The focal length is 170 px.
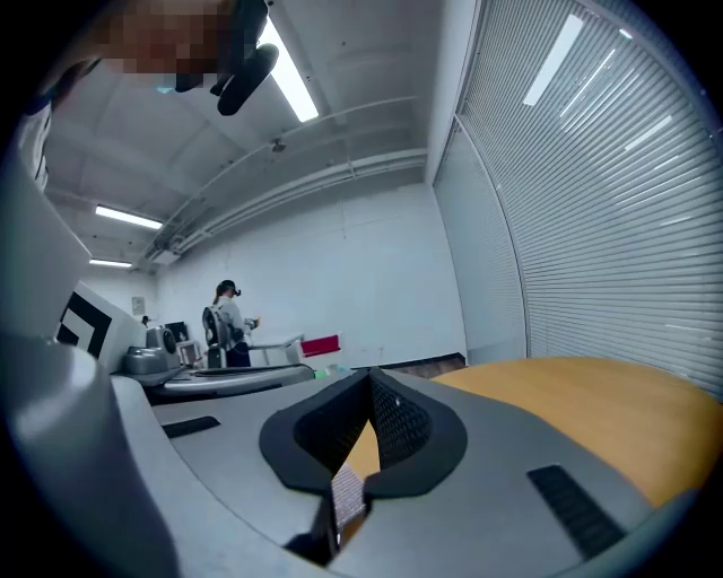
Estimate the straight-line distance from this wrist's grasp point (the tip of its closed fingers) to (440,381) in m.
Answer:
0.619

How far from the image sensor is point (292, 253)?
8.305 ft

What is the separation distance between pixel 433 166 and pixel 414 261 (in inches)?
47.55

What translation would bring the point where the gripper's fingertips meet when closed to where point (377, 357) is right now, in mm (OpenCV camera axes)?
(129, 902, 2167)

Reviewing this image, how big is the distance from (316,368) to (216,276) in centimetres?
327.7

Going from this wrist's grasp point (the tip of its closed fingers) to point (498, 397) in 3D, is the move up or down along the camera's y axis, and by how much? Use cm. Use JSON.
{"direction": "down", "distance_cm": 27.1}

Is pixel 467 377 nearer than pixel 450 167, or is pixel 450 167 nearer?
pixel 467 377

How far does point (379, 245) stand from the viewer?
228.5 cm

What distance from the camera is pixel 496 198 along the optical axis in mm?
871

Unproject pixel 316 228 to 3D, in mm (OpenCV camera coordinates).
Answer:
(-799, -921, 2476)

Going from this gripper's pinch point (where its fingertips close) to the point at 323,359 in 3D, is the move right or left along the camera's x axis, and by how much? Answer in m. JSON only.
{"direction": "left", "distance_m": 0.341}

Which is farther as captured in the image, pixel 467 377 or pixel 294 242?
pixel 294 242

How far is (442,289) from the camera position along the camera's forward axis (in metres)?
2.076

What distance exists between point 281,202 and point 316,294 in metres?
1.497

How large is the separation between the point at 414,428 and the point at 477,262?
162.4 centimetres

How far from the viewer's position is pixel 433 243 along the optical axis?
2.120 metres

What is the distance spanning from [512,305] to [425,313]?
1231mm

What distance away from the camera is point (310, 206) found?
251.5 centimetres

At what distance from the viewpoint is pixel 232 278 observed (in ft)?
8.916

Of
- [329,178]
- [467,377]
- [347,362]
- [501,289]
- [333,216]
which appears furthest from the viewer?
[333,216]

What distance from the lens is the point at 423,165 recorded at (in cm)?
194.1

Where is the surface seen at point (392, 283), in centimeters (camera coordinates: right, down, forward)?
(31.0, -6.2, 223.0)

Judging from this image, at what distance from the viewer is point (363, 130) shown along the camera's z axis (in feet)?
6.019

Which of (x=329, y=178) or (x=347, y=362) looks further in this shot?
(x=329, y=178)

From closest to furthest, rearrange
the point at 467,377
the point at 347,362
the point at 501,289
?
the point at 467,377
the point at 501,289
the point at 347,362

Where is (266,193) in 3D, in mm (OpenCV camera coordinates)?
(-1493, -1380, 2071)

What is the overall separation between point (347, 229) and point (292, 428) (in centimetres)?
252.1
